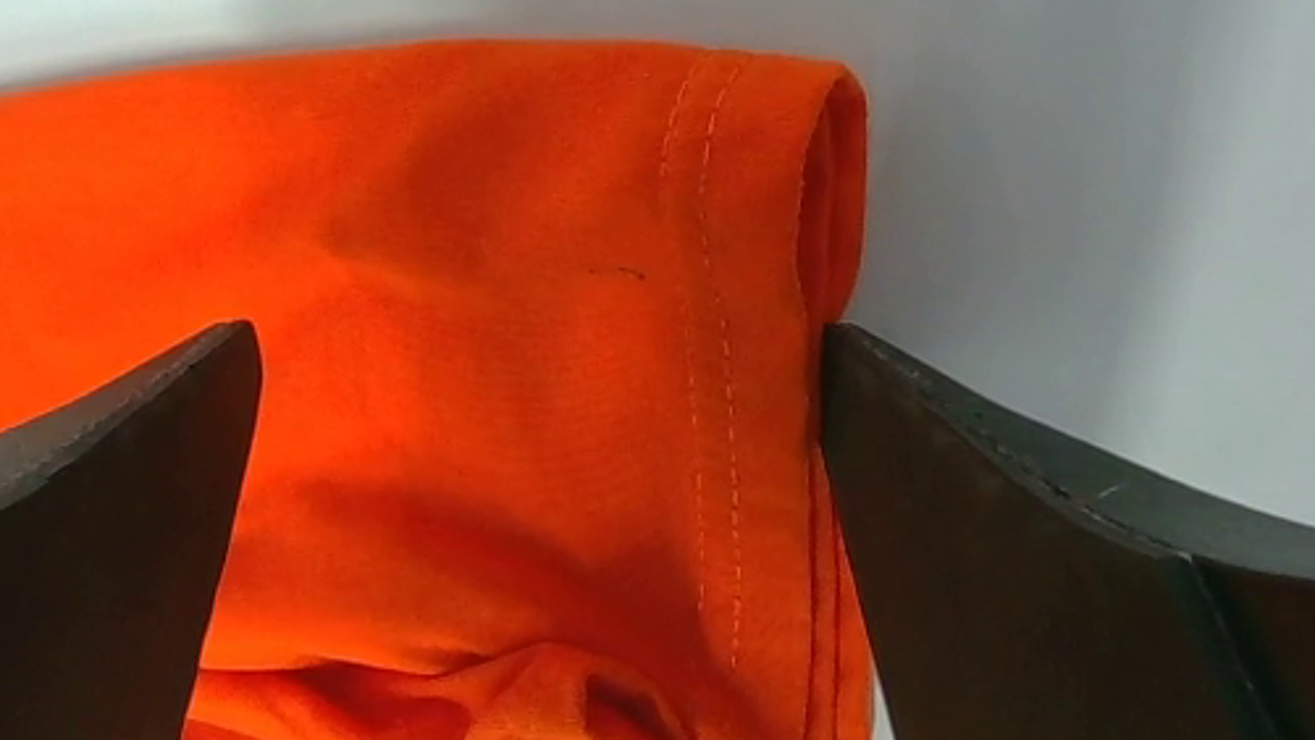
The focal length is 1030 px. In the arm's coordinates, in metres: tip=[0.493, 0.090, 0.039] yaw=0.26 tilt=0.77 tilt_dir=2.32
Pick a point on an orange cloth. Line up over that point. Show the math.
Orange cloth: at (539, 610)
Where the gripper would land: (552, 328)
Error right in the image ≈ -0.001 m
Error up in the image ≈ -0.047 m
Image right, in the arm's axes = (cos(yaw), sin(yaw)) = (cos(0.26), sin(0.26)) = (0.966, 0.257)
Image up, in the arm's axes = (-sin(yaw), cos(yaw)) = (-0.257, 0.966)
Move = error right × image right + error up × image up = -0.001 × (0.966, 0.257) + (-0.047) × (-0.257, 0.966) = (0.011, -0.046) m
New position = tip + move = (0.493, 0.090) + (0.011, -0.046) = (0.504, 0.044) m
Length of the move = √(0.011² + (-0.046)²) = 0.047 m
Lined up before moving (within 0.02 m)? 0.047 ≥ 0.02, so no
